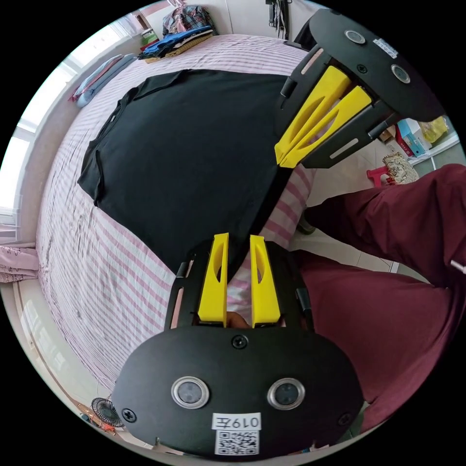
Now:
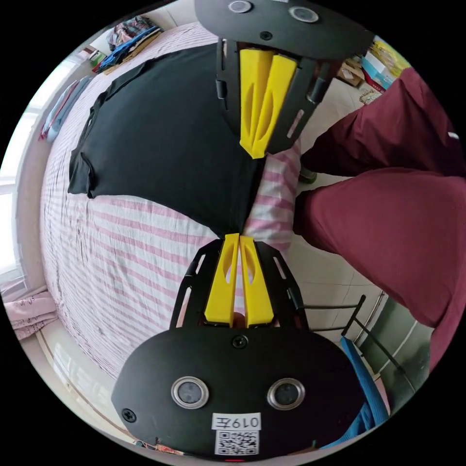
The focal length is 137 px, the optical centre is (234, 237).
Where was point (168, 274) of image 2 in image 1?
[151, 306]
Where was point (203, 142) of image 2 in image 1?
[201, 215]
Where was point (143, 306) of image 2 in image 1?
[125, 316]
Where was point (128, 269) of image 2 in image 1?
[118, 285]
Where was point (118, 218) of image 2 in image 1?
[117, 242]
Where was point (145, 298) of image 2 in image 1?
[127, 312]
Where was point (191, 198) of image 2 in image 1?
[180, 262]
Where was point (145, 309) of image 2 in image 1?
[126, 319]
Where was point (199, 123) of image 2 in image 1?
[203, 191]
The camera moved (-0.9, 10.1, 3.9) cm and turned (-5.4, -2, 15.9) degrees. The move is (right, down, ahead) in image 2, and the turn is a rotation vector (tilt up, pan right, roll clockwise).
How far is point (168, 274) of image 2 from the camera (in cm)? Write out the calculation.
Same point in image 1: (151, 306)
Lens distortion: too large to triangulate
Estimated depth ≈ 22.2 cm
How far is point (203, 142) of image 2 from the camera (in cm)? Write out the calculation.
Same point in image 1: (201, 215)
Lens distortion: too large to triangulate
Estimated depth ≈ 17.4 cm
